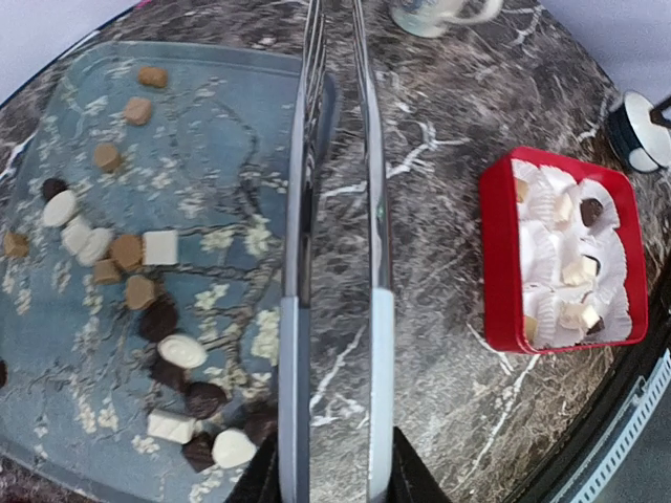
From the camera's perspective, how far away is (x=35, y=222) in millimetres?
271

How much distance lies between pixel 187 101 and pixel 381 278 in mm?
321

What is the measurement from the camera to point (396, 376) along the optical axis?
0.290 meters

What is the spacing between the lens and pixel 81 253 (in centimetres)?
25.7

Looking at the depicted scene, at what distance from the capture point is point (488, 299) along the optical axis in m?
0.304

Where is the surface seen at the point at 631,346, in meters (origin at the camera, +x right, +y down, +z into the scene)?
(0.376, 0.115, 0.322)

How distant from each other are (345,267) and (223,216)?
0.111 m

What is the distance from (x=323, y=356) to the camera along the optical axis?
0.287 meters

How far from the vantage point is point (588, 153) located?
36.5 centimetres

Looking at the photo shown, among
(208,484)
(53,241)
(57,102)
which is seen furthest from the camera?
(57,102)

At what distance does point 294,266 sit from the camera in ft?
0.238

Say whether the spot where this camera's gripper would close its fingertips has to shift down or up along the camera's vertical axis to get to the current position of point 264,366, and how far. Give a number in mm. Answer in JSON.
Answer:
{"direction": "down", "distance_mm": 37}

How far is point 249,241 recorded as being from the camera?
0.292 meters

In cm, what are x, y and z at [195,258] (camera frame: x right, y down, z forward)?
(-10.8, 0.5, 28.3)

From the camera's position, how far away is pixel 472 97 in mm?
355

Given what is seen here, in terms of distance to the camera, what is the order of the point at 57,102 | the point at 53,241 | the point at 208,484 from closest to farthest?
the point at 208,484
the point at 53,241
the point at 57,102

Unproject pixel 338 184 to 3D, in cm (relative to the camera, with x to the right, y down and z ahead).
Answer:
(1.0, -6.0, 31.6)

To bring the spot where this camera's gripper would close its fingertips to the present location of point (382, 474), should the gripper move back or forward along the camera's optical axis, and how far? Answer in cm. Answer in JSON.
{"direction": "back", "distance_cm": 2.9}

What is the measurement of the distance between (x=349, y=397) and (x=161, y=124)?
300 millimetres

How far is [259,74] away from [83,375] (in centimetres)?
32.8

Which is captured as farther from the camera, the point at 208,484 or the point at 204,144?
the point at 204,144

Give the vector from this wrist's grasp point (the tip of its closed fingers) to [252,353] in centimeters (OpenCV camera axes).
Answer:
(-6.2, 2.6, 18.4)

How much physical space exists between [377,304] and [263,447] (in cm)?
4.4

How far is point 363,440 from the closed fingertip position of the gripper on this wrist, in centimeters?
21.3

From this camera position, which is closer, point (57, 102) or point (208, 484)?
point (208, 484)

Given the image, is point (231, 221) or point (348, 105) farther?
point (348, 105)

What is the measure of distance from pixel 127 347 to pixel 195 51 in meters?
0.294
